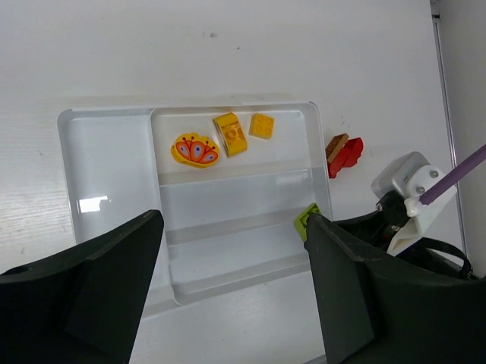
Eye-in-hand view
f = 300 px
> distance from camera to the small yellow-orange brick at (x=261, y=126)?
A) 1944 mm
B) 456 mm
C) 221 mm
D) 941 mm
B) 456 mm
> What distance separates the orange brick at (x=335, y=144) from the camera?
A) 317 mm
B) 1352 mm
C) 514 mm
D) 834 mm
C) 514 mm
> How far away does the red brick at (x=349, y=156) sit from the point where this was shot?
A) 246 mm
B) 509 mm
B) 509 mm
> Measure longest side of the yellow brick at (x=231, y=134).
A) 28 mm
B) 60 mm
B) 60 mm
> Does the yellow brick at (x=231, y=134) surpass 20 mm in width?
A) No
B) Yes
B) Yes
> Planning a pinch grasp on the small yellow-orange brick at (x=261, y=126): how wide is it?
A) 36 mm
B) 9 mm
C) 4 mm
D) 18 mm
A) 36 mm
